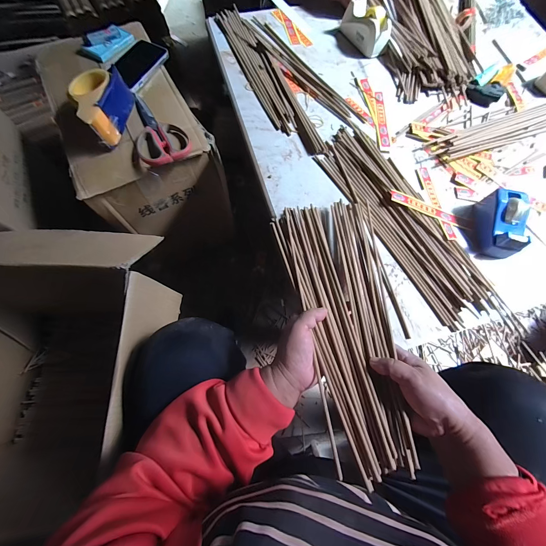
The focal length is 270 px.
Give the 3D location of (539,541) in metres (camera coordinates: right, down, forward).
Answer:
(0.224, 0.226, 0.223)

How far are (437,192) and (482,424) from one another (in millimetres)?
368

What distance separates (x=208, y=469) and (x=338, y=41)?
32.51 inches

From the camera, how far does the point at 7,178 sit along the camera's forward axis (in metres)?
0.59

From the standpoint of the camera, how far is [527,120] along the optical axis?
0.52 meters

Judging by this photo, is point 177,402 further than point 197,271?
No

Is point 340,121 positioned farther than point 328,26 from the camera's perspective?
No

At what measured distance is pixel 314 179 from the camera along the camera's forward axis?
468 millimetres

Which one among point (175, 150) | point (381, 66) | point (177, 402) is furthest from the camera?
point (381, 66)

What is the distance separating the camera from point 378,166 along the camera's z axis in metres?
0.48

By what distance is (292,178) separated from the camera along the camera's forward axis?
0.47 m

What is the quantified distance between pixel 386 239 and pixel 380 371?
21.6 cm

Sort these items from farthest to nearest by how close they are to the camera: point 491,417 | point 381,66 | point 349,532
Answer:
1. point 381,66
2. point 491,417
3. point 349,532

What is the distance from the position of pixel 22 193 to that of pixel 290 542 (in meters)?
0.82

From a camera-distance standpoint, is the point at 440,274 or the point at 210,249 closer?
the point at 440,274

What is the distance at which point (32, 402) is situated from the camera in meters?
0.69

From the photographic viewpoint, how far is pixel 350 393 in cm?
31.9

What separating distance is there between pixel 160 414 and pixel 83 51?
75.8 cm

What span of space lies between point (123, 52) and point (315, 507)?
2.821ft

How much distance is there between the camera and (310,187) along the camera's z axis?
18.32 inches

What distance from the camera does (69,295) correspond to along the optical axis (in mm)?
718

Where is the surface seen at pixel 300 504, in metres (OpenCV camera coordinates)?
(0.022, 0.188, 0.219)

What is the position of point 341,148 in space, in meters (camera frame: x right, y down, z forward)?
(0.128, -0.231, 0.488)
